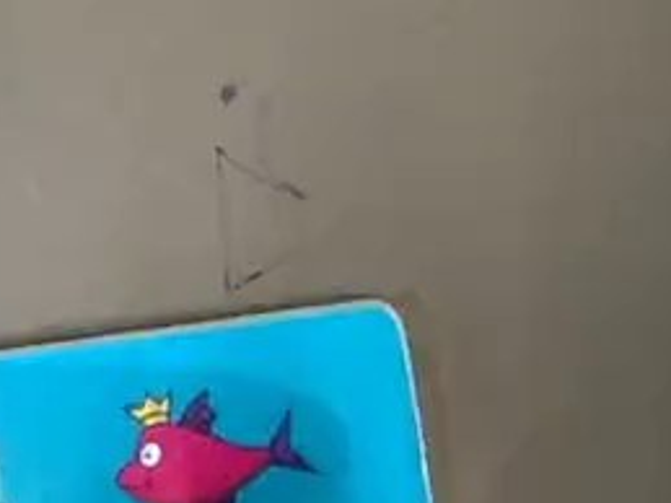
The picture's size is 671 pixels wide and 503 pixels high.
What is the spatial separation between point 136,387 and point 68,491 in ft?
0.071

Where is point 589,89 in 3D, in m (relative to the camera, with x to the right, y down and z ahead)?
(0.037, -0.024, 0.150)

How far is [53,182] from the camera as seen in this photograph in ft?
0.518

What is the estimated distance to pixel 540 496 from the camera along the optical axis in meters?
0.158

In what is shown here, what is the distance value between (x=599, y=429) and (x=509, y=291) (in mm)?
26

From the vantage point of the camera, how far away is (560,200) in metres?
0.153

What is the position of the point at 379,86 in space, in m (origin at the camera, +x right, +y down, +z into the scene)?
(0.007, -0.024, 0.152)

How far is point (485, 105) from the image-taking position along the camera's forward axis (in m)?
0.152

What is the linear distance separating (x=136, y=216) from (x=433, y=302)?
0.159ft

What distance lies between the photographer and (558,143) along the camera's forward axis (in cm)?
15.2

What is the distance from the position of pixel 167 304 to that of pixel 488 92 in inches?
2.33

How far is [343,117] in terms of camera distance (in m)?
0.153

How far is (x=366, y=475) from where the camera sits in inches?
6.21

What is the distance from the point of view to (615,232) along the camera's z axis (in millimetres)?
153

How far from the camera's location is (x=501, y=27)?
5.92 inches

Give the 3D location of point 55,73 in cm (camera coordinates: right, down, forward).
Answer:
(-4.3, -2.7, 15.6)

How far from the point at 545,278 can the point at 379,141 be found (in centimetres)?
3.3
